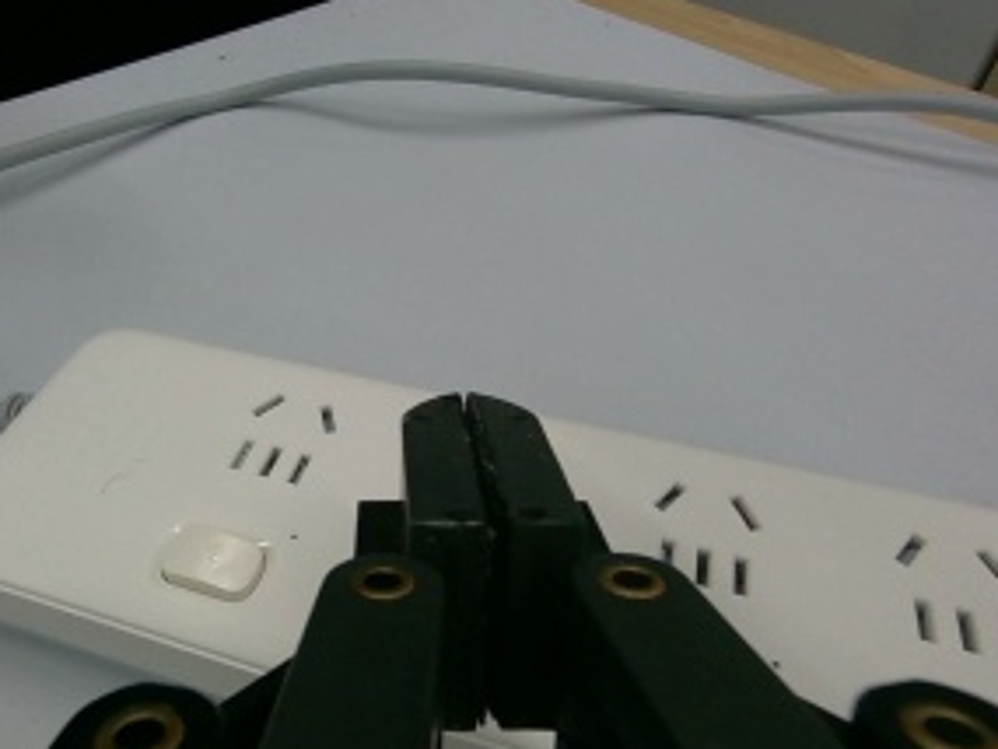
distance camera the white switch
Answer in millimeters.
About 135 millimetres
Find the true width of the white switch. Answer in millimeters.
About 11 millimetres
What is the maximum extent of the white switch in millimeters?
About 18 millimetres
